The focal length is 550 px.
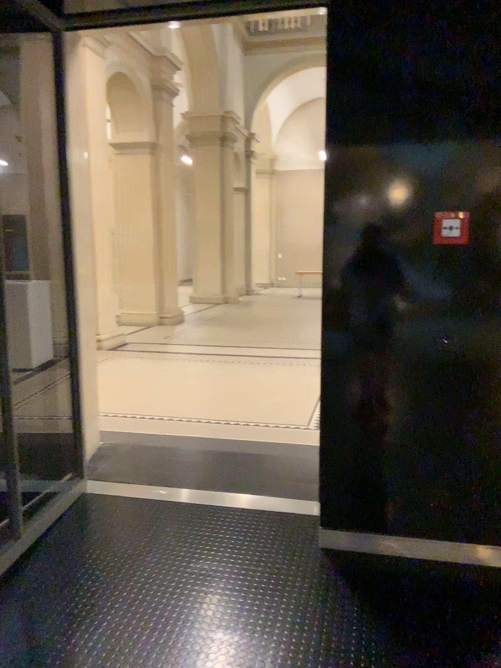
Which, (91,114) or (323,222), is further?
(91,114)

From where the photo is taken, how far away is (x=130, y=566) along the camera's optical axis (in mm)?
2463

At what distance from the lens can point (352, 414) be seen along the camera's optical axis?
2.47m

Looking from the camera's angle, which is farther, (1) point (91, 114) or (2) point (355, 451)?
(1) point (91, 114)

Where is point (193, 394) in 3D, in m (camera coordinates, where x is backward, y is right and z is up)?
(-4.85, -0.51, -0.54)

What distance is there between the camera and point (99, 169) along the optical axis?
12.2 ft

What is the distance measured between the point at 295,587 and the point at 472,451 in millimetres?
946

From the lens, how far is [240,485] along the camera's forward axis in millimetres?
3201

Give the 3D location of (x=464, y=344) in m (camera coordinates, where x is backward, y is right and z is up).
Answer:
(-2.32, 0.89, -0.05)

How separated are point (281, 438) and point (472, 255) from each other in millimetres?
2204

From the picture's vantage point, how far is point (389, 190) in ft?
7.56

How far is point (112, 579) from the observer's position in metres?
2.38

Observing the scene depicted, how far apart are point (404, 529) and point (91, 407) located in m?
2.19

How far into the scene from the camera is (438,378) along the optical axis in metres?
2.37

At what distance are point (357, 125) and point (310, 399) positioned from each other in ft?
9.47

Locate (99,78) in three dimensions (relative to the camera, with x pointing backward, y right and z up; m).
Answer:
(-3.61, -0.99, 1.65)

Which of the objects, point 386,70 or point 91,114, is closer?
point 386,70

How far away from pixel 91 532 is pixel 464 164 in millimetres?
2375

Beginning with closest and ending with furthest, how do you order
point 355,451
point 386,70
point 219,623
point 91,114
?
1. point 219,623
2. point 386,70
3. point 355,451
4. point 91,114

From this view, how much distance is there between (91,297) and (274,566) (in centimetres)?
214

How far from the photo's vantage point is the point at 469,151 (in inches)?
87.0

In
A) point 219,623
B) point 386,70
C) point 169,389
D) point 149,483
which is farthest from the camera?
point 169,389

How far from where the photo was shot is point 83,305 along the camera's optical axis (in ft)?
11.9
